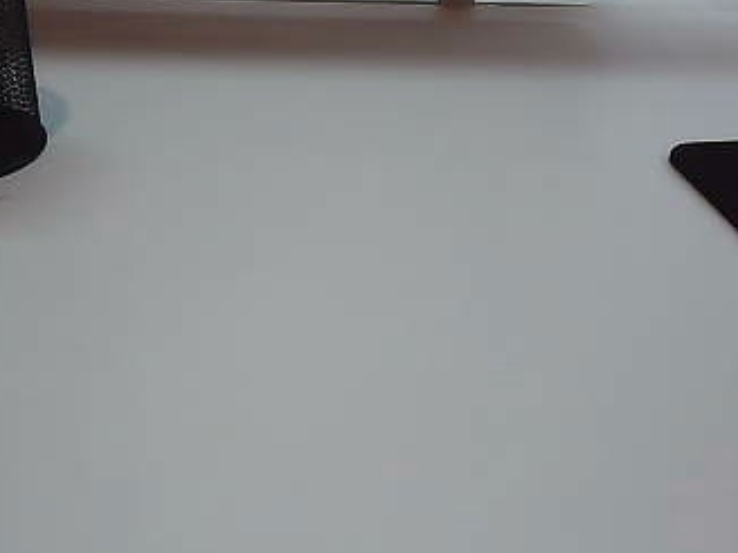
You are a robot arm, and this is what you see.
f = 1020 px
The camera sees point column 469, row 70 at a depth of 58 centimetres.
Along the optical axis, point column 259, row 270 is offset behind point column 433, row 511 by 10 centimetres.
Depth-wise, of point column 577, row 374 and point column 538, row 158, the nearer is point column 577, row 374.
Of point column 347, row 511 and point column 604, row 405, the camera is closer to point column 347, row 511.
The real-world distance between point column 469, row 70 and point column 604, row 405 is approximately 29 centimetres.
